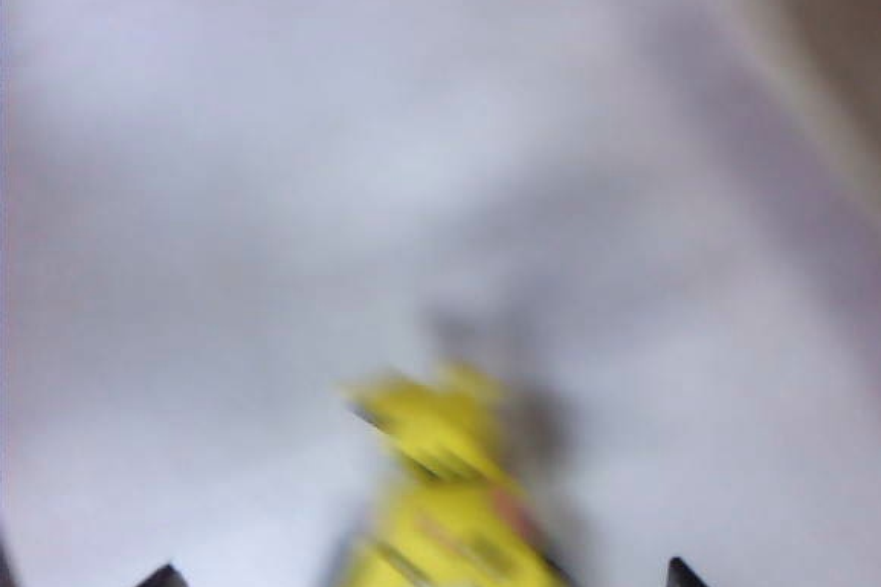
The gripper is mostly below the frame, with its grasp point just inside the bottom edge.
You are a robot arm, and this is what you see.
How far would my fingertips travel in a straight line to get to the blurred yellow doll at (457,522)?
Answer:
Approximately 5.6 centimeters.
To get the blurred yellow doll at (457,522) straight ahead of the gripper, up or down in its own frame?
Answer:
Down.
